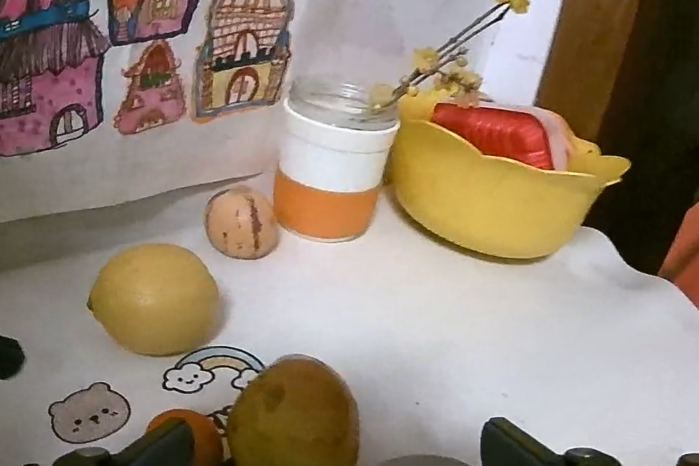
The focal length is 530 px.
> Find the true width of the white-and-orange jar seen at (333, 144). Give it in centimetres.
7.4
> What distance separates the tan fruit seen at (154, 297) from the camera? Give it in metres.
0.231
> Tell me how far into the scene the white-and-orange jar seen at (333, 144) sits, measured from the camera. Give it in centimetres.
33.9
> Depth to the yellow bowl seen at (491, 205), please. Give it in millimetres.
361
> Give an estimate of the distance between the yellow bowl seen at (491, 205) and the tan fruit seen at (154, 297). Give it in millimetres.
242
